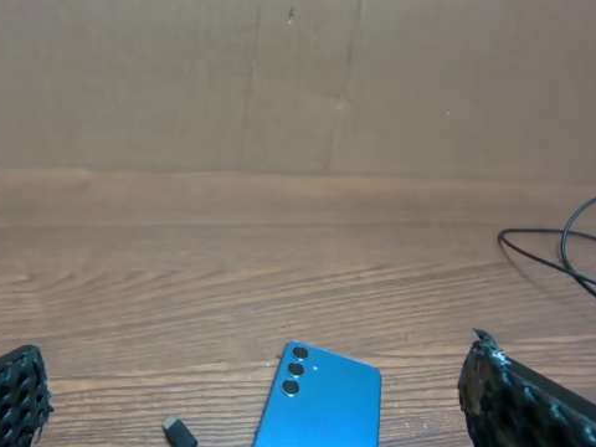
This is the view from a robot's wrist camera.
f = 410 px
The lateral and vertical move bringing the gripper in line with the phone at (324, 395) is 2.3 inches to the right and 6.3 inches down.
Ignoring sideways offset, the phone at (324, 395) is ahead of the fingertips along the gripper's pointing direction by 5.1 inches.
